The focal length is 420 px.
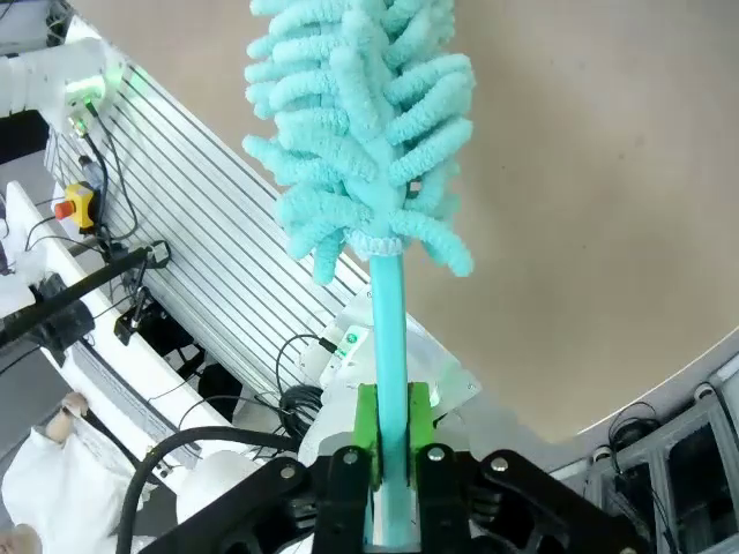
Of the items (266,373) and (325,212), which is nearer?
(325,212)

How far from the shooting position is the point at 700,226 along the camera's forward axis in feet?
0.933

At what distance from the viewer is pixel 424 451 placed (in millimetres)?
106

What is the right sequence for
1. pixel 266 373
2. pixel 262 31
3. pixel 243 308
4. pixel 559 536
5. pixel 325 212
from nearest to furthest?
1. pixel 559 536
2. pixel 325 212
3. pixel 262 31
4. pixel 243 308
5. pixel 266 373

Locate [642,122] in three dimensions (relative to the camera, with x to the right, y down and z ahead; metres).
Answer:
(0.226, -0.135, 0.272)

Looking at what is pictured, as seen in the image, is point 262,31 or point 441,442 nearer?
point 441,442

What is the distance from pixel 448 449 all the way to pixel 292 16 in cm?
12.5

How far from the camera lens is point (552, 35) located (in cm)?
27.0

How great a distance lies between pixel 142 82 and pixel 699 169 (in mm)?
797

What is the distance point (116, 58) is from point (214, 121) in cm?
40.4

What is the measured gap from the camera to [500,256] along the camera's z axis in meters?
0.373

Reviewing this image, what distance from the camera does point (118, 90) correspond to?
615mm

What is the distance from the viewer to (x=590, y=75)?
0.896ft

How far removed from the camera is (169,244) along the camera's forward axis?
0.736 m

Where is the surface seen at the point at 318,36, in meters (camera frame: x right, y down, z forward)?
(-0.013, -0.065, 0.093)

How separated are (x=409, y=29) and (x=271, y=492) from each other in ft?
0.400

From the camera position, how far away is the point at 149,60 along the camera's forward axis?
1.352 ft
